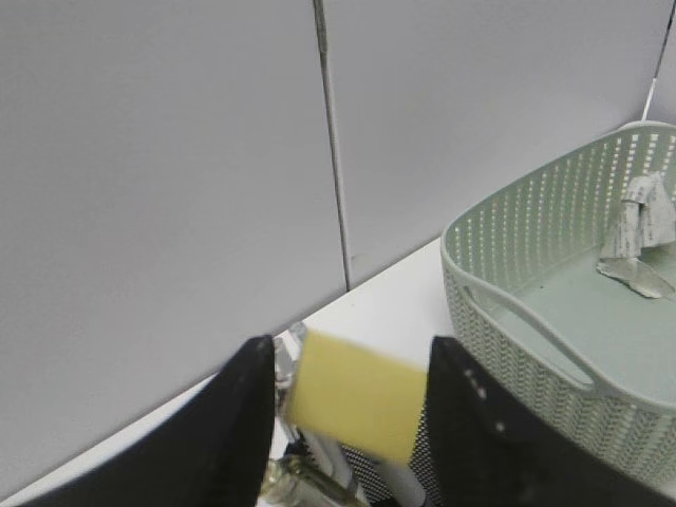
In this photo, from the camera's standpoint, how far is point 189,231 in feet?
0.906

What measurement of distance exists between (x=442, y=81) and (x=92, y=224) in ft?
0.748

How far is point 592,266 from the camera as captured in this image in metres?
0.372

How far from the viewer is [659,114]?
0.540m

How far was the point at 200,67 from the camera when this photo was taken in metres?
0.239

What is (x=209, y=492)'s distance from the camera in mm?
70

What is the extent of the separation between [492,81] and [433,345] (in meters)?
0.310

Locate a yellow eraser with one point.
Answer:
[356,394]

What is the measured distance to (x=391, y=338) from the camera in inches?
13.45

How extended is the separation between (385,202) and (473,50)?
11.6 centimetres

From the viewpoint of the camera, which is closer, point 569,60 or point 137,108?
point 137,108

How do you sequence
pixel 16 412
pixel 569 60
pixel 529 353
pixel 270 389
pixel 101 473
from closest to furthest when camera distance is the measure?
pixel 101 473, pixel 270 389, pixel 529 353, pixel 16 412, pixel 569 60

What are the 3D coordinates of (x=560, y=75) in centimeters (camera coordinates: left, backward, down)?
(-17.9, -42.3, -12.8)

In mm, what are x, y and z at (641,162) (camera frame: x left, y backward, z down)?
(-206, -356, -49)

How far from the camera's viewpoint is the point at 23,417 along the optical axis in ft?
0.874

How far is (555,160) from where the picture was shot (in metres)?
0.326

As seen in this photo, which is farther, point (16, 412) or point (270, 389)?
point (16, 412)

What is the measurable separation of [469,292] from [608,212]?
0.181 metres
